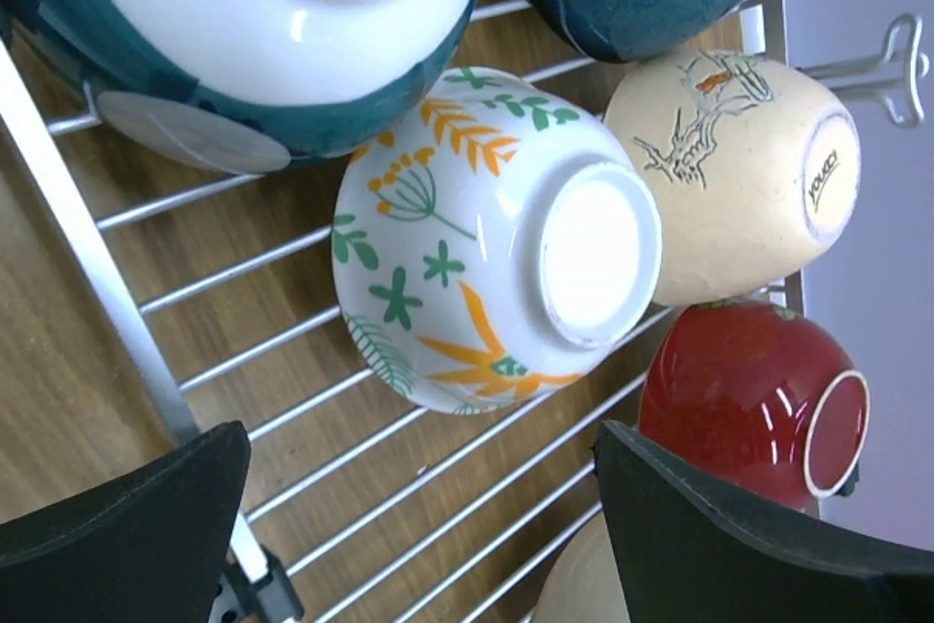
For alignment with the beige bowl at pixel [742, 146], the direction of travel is right.
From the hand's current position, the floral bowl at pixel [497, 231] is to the right.
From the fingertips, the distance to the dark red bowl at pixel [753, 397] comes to eighteen centimetres.
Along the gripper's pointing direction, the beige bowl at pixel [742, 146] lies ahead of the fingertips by eleven centimetres.
